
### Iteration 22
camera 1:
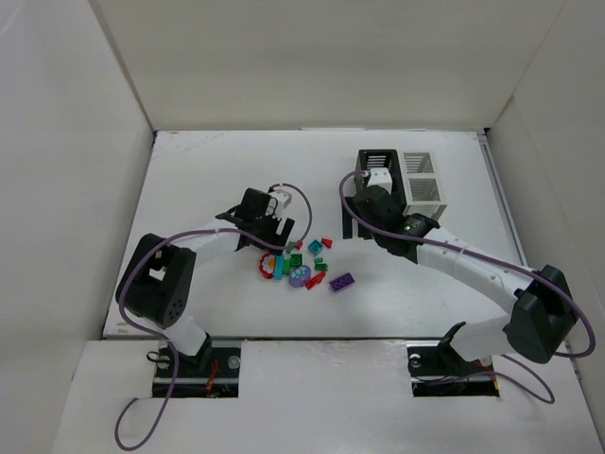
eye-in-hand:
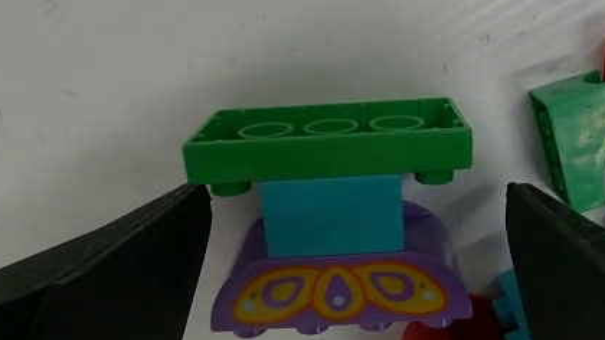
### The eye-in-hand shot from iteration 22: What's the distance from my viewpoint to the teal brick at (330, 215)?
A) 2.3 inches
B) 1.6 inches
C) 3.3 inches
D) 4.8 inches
D) 4.8 inches


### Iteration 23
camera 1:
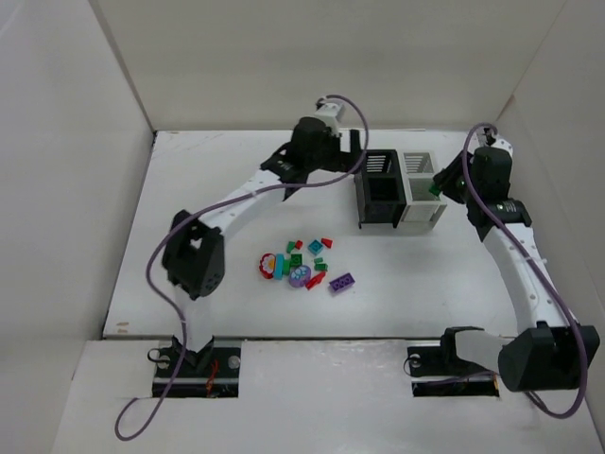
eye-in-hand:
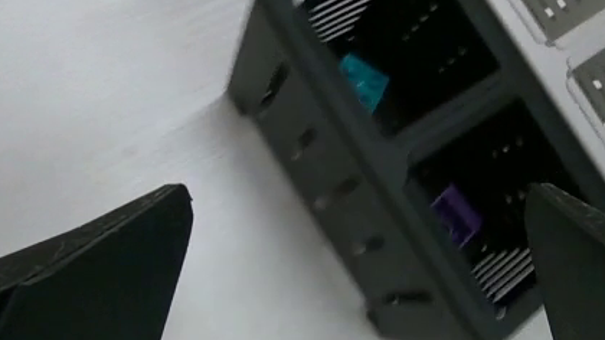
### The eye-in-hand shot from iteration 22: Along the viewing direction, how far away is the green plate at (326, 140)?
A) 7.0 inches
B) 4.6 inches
B) 4.6 inches

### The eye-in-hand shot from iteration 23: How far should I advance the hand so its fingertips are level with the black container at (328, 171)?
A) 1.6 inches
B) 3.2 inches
B) 3.2 inches

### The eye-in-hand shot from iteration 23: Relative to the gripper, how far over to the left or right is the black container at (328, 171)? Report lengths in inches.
0.7 inches to the left

